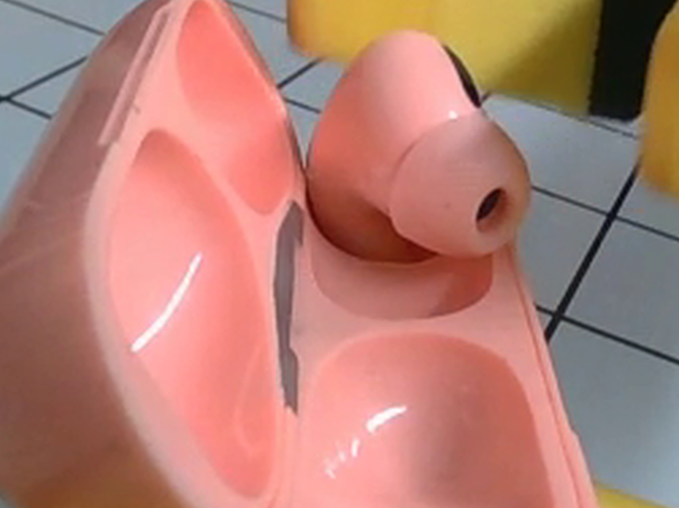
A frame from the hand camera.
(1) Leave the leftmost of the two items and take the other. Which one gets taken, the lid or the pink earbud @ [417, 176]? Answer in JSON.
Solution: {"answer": "the pink earbud"}
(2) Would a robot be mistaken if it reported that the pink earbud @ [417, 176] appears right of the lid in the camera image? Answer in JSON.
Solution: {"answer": "no"}
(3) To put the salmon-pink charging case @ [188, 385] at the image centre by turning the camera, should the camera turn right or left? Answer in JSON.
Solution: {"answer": "left"}
